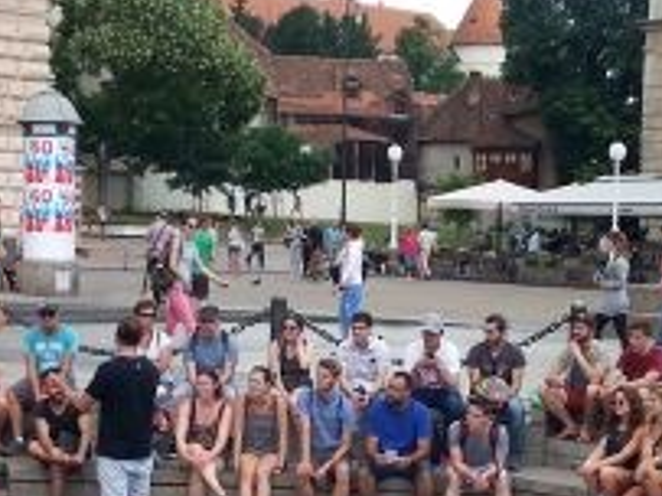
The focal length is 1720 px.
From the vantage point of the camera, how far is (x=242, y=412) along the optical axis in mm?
14063

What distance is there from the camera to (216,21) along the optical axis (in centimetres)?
7476

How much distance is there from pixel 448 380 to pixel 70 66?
200 feet

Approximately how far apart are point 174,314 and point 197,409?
17.2 ft

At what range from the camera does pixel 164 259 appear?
30451mm

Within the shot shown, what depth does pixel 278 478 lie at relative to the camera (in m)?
14.3

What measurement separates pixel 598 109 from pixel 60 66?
22.9m

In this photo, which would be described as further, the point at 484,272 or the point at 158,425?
the point at 484,272

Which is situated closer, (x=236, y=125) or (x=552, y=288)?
(x=552, y=288)

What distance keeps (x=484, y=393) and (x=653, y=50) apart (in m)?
46.8

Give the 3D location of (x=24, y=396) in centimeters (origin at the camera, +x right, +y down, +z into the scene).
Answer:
(-261, 127, 1474)

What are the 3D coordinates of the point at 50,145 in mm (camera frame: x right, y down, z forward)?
(-4857, -1770, 30203)

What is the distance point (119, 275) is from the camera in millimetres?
39919

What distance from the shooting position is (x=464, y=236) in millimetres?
60469

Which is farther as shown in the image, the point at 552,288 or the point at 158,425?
the point at 552,288

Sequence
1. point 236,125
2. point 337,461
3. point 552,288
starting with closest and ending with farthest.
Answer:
point 337,461
point 552,288
point 236,125

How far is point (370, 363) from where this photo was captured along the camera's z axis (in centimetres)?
1534

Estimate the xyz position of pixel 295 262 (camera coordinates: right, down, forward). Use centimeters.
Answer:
(-106, 45, 5134)

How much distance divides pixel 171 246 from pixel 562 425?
1693cm

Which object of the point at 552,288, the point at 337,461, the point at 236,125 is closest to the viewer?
the point at 337,461

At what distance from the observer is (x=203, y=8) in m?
74.9

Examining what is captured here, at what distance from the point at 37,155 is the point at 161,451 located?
16.7 metres

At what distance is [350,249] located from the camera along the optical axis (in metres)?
25.3
